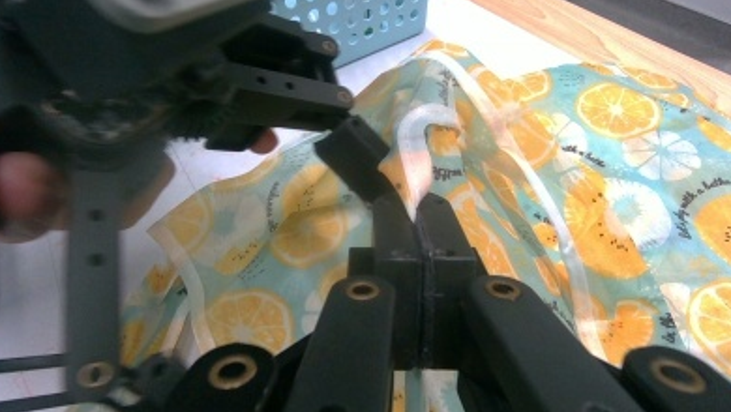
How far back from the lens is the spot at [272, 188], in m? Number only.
0.226

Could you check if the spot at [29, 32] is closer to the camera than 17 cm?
yes

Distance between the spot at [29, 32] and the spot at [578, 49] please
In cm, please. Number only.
39.2

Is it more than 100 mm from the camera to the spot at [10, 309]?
yes

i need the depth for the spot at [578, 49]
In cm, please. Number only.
35.8

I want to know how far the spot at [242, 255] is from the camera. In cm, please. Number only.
22.1

